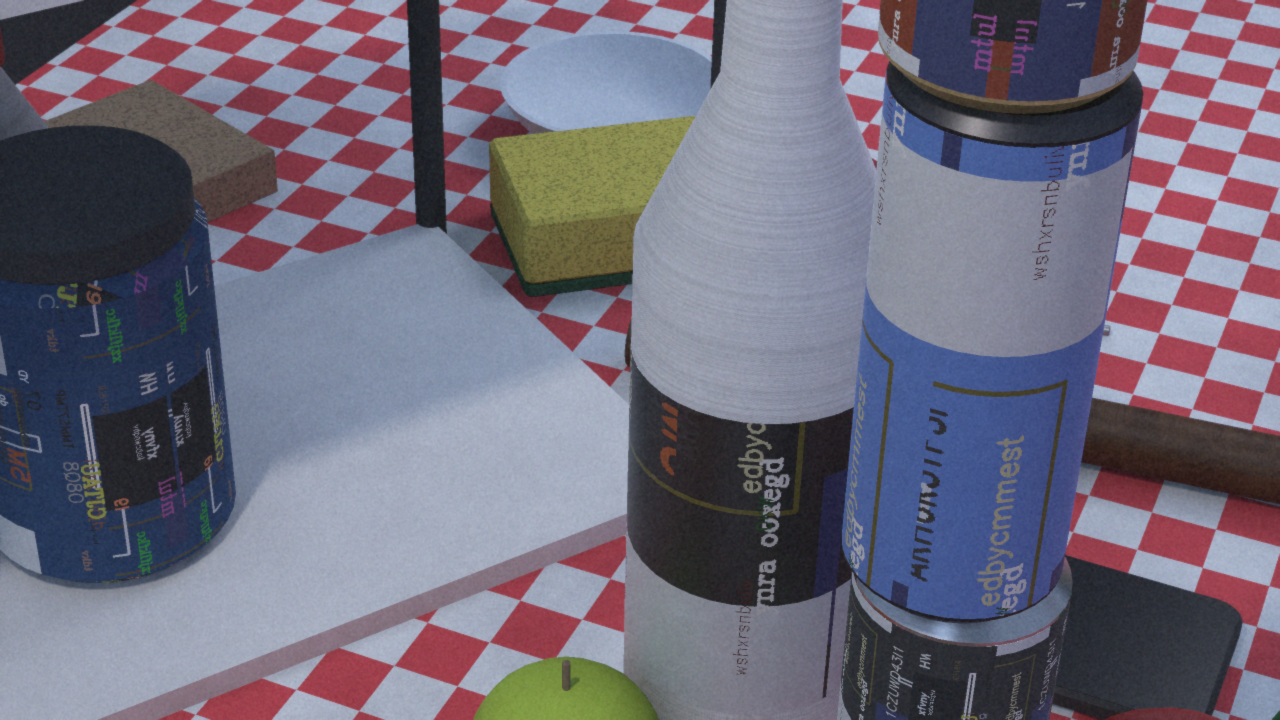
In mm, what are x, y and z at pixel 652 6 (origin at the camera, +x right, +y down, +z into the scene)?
(7, -185, 1163)

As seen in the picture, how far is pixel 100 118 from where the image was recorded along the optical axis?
1.005 meters

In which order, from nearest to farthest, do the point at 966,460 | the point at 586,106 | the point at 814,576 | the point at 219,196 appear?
the point at 966,460
the point at 814,576
the point at 219,196
the point at 586,106

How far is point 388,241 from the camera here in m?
0.949

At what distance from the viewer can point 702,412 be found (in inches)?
24.22

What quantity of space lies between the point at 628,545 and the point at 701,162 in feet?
0.456

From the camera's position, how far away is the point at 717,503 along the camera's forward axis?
630mm

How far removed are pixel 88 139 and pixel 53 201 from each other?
0.040 m

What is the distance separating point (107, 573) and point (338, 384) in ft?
0.462

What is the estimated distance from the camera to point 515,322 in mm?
900

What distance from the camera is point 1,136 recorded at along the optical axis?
753 mm

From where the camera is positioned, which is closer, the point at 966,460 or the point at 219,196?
the point at 966,460

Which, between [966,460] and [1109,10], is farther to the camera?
[966,460]

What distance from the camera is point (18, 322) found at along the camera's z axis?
69.6 centimetres

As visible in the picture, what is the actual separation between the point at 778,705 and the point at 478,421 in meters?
0.216

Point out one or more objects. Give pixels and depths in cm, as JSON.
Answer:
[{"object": "jar", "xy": [107, 358], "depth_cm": 70.6}]

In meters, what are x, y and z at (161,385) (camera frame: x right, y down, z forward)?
(-0.156, 0.008, 0.724)

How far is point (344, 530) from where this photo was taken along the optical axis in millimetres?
790
